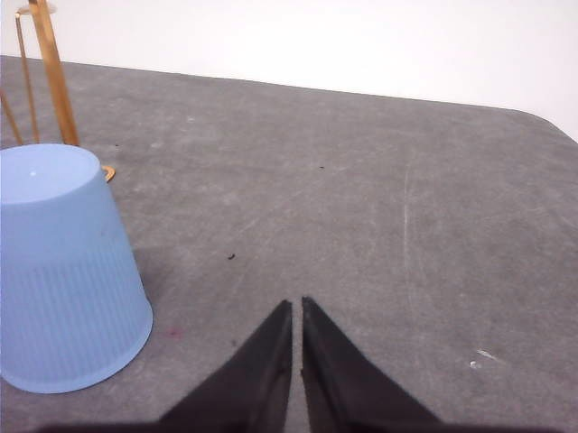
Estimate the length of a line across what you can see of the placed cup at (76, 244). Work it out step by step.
True size ≈ 12.5 cm
Edge pixels: (76, 146), (76, 389)
Size in the image = 389 - 146 = 243 px
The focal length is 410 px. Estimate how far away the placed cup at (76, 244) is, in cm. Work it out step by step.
Depth = focal length · true size / size in the image = 410 · 12.5 / 243 = 21.1 cm
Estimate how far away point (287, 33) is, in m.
0.643
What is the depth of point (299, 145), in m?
0.494
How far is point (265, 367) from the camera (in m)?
0.083
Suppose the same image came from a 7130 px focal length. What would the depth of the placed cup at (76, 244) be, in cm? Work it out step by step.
Depth = focal length · true size / size in the image = 7130 · 12.5 / 243 = 366.8 cm
